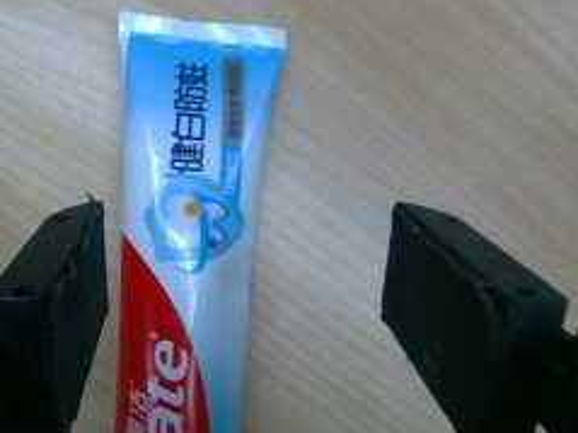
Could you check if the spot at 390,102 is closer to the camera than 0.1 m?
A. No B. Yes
A. No
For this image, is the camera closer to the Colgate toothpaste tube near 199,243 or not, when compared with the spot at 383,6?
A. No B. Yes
B. Yes
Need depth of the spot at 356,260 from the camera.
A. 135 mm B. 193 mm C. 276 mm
B. 193 mm
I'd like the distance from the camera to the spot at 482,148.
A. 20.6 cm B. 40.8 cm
A. 20.6 cm
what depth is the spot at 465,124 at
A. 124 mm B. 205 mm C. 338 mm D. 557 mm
B. 205 mm
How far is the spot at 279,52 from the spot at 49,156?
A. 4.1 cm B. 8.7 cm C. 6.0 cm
B. 8.7 cm
